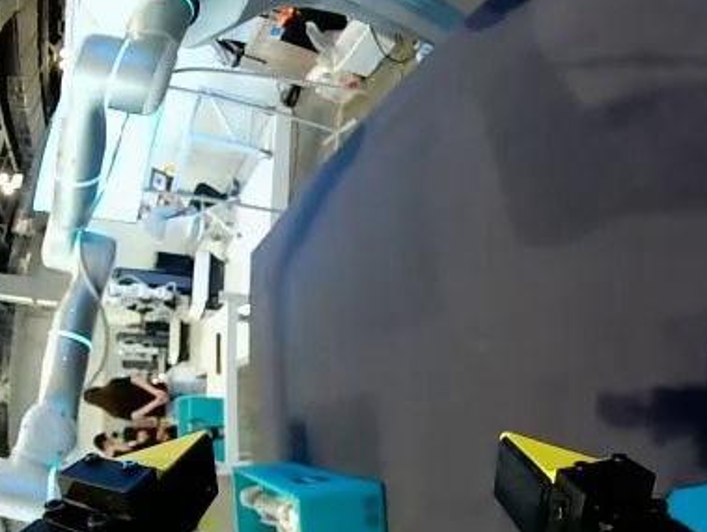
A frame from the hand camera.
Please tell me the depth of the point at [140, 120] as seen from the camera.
188.7 cm
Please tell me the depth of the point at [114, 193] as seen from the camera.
185.8 cm
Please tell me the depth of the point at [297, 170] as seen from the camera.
324.4 cm
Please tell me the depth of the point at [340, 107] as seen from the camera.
271.6 cm
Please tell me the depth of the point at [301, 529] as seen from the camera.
43.5 cm
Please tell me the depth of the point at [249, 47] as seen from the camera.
272.2 cm
